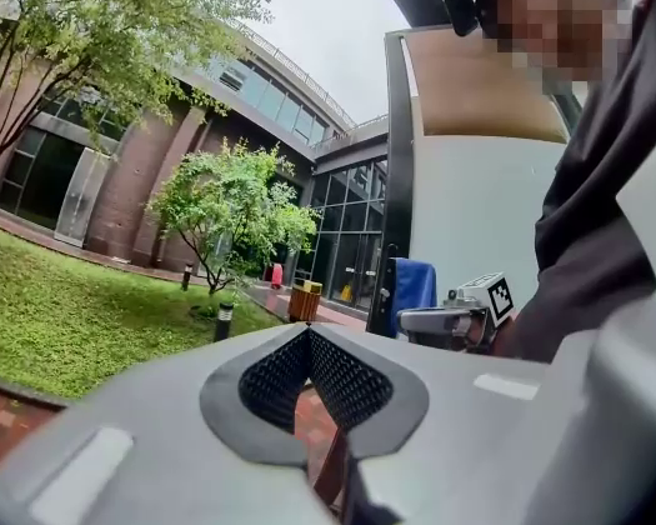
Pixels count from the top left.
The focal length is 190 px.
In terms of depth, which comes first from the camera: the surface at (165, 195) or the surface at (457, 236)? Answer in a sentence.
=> Between the surface at (165, 195) and the surface at (457, 236), the one more in the foreground is the surface at (457, 236).
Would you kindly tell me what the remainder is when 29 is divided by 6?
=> The remainder is 5
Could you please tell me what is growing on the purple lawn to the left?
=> The lawn is actually green rather than purple, and a small leafy tree is growing on it.
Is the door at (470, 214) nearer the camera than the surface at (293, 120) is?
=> yep
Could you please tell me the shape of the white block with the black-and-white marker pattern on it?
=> It is shaped like a cube.
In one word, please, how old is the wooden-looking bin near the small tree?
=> Unknown
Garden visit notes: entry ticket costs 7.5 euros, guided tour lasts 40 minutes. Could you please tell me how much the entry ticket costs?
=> 7.5 euros
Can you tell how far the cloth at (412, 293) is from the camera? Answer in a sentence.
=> The range from the camera to the cloth at (412, 293) is 45.9cm.
